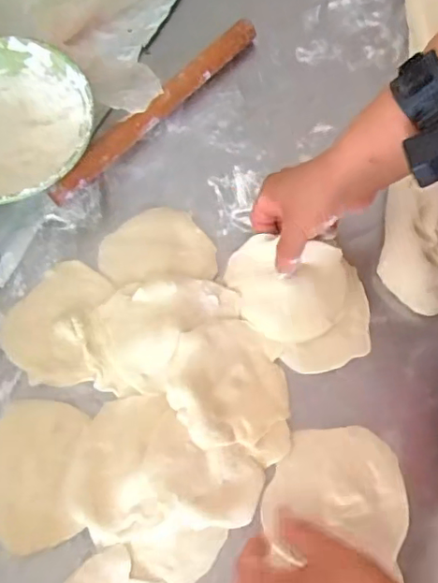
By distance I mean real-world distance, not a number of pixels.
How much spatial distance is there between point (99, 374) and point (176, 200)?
179 mm

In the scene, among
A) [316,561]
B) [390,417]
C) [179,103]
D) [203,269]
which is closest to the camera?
[316,561]

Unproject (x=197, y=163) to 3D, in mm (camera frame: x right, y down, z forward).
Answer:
(-22, -131, 556)

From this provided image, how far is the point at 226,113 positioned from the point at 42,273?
0.247m

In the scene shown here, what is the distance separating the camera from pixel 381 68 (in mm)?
581

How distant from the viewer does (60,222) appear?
0.540 meters

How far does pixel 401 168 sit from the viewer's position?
0.398 metres

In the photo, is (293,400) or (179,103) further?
(179,103)

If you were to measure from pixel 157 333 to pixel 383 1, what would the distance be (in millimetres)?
472

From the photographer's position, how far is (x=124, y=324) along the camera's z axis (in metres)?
0.498

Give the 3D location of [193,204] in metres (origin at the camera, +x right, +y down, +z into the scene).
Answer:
(-0.025, -0.086, 0.539)

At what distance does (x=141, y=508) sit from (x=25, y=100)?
38.9cm

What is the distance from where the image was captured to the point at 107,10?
60.2cm

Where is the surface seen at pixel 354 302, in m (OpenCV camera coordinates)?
(0.120, 0.010, 0.484)

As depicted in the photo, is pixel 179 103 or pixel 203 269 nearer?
pixel 203 269

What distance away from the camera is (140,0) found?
610 millimetres

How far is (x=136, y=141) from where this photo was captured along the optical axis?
1.833ft

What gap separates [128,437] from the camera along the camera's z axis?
18.31 inches

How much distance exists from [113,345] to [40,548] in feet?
0.531

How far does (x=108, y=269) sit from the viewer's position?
1.695 feet

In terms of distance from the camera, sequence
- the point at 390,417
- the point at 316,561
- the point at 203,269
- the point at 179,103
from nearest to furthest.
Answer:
the point at 316,561 < the point at 390,417 < the point at 203,269 < the point at 179,103

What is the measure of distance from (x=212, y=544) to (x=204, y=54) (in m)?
0.462

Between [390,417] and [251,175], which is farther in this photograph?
[251,175]
